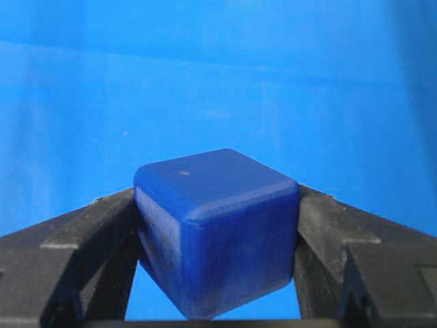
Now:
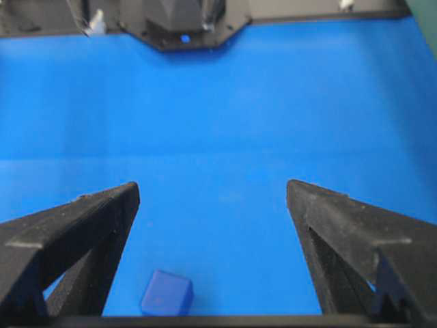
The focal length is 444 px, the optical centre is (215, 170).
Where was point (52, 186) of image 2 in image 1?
[18, 71]
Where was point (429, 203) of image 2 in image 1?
[419, 143]
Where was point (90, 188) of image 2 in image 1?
[62, 80]
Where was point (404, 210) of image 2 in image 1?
[394, 148]
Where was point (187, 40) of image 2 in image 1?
out of view
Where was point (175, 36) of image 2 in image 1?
out of view
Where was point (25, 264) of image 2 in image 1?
on the gripper
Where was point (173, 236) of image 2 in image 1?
[152, 146]
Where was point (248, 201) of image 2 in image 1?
[237, 117]
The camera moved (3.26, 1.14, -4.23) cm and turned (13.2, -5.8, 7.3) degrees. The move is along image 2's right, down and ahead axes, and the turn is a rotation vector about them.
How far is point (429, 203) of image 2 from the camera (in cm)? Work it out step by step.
Match in image 1: (419, 143)
Lens distortion: small
Without the rotation = (419, 143) rotated by (-13.2, 5.8, -7.3) degrees = (479, 217)
Shift in x = 479 - 429 = 50 px
Pixels from centre = 479 - 215 = 264 px
Depth = (focal length · move right - pixels from centre · move ahead) / shift = (444 · 3.26 - 264 · (-4.23)) / 50 = (1447.44 - (-1116.72)) / 50 = 2564.16 / 50 = 51.3 cm
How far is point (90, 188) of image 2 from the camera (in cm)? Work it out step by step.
Match in image 1: (62, 80)
Lens distortion: small
Without the rotation = (62, 80) rotated by (-13.2, 5.8, -7.3) degrees = (109, 201)
Shift in x = 109 - 90 = 19 px
Pixels from centre = 109 - 215 = -106 px
Depth = (focal length · move right - pixels from centre · move ahead) / shift = (444 · 3.26 - (-106) · (-4.23)) / 19 = (1447.44 - 448.38) / 19 = 999.06 / 19 = 52.6 cm
